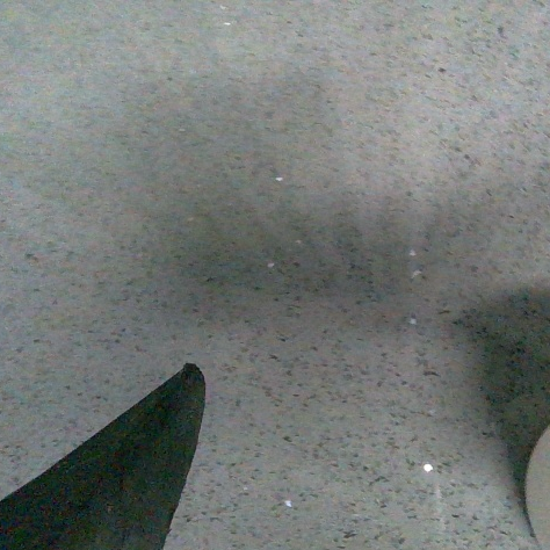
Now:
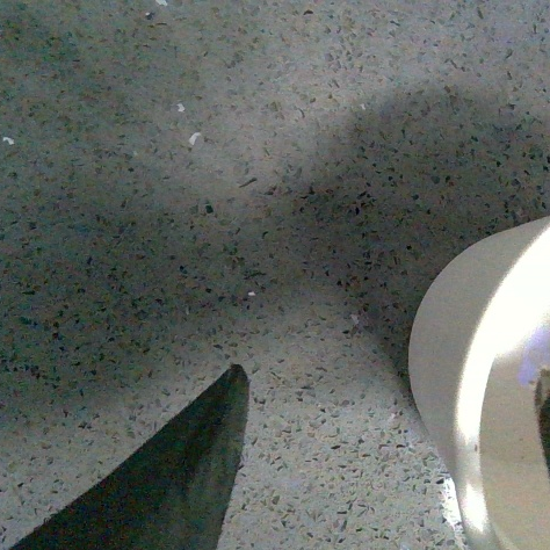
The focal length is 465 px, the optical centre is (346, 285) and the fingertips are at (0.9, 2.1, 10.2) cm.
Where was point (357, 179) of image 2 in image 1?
[518, 331]
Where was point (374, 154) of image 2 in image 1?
[534, 318]
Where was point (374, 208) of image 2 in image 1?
[525, 354]
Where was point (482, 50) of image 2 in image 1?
out of view
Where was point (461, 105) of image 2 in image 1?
out of view
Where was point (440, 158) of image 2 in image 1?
out of view
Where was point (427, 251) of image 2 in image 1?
out of view
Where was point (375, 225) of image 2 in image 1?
[522, 365]
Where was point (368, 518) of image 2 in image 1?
out of view
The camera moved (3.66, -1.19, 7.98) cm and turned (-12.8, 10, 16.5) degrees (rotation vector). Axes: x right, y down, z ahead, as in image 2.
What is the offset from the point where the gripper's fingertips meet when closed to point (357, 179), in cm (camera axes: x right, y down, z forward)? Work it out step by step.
In image 1: (518, 331)
Lens distortion: small
Corrected for the turn = (518, 331) rotated by (12.8, -10, -16.5) degrees = (424, 190)
Shift in x = 424 - 357 = 67 px
Pixels from centre = 424 - 346 = 78 px
Depth = (focal length * move right - pixels from centre * move ahead) / shift = (465 * 3.66 - 78 * 7.98) / 67 = (1701.9 - 622.44) / 67 = 1079.46 / 67 = 16.1 cm
Right of the camera = (x - centre x) * depth / focal length = (357 - 346) * 16.1 / 465 = 0.4 cm
Down from the camera = (y - centre y) * depth / focal length = (179 - 285) * 16.1 / 465 = -3.7 cm
From the fingertips = (right, down, depth) - fingertips = (0.4, -3.7, 16.1) - (0.9, 2.1, 10.2) = (-0.5, -5.8, 5.9) cm
Between the fingers? no
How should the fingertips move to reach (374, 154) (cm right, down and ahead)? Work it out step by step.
In image 1: (534, 318)
Lens distortion: small
Corrected for the turn = (534, 318) rotated by (12.8, -10, -16.5) degrees = (435, 174)
Shift in x = 435 - 374 = 61 px
Pixels from centre = 435 - 346 = 89 px
Depth = (focal length * move right - pixels from centre * move ahead) / shift = (465 * 3.66 - 89 * 7.98) / 61 = (1701.9 - 710.22) / 61 = 991.68 / 61 = 16.3 cm
Right of the camera = (x - centre x) * depth / focal length = (374 - 346) * 16.3 / 465 = 1.0 cm
Down from the camera = (y - centre y) * depth / focal length = (154 - 285) * 16.3 / 465 = -4.6 cm
From the fingertips = (right, down, depth) - fingertips = (1.0, -4.6, 16.3) - (0.9, 2.1, 10.2) = (0.1, -6.7, 6.1) cm
Between the fingers? no
